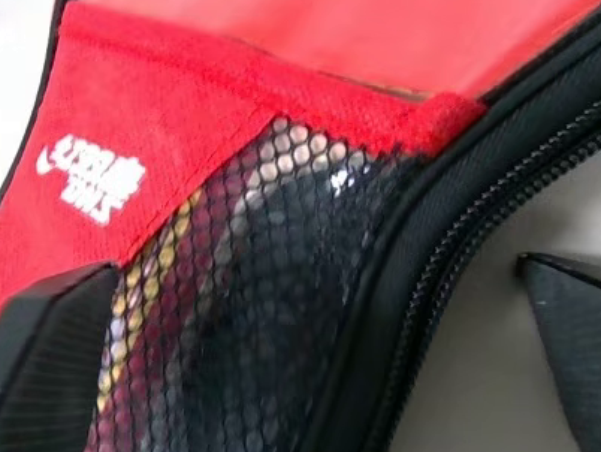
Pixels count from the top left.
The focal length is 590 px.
> Determine whether the point at 187,156 is located at a distance greater than 2 inches from the camera. True or false?
True
> Determine whether the point at 546,172 is located at a distance greater than 8 inches from the camera. True or false?
False
> Determine whether the point at 550,41 is located at a distance greater than 2 inches from the camera. True or false?
True
> Determine whether the point at 159,63 is located at a distance greater than 10 inches from the camera. True or false?
False
> Determine whether the point at 419,171 is located at a distance greater than 4.7 inches from the camera. True or false?
False
